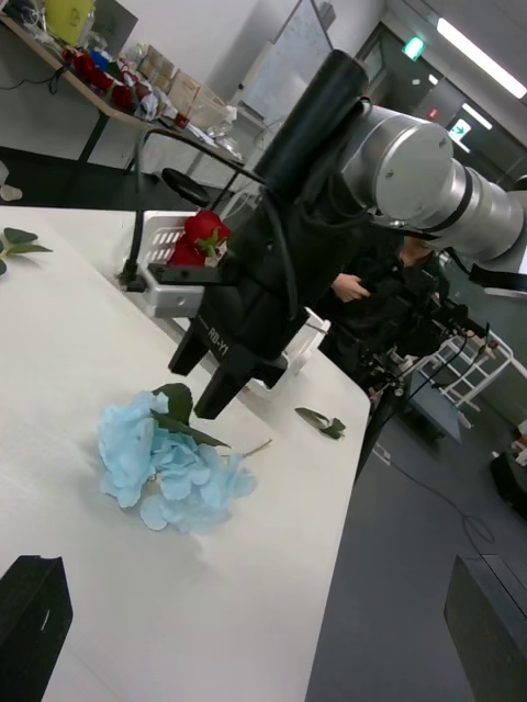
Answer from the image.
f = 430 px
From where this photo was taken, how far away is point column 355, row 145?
289 mm
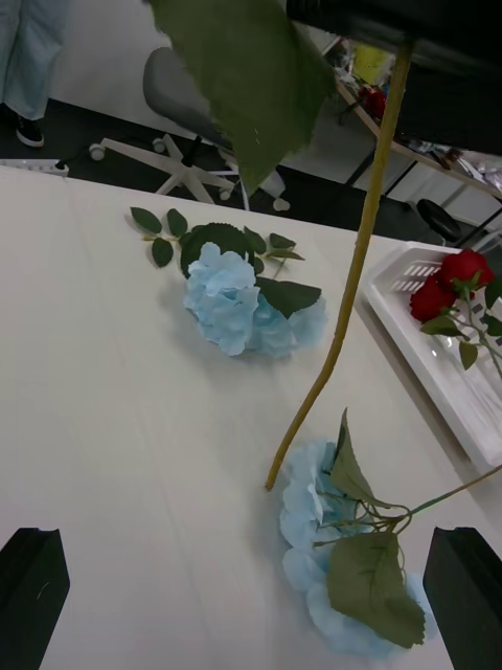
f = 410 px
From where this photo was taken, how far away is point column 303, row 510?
368 mm
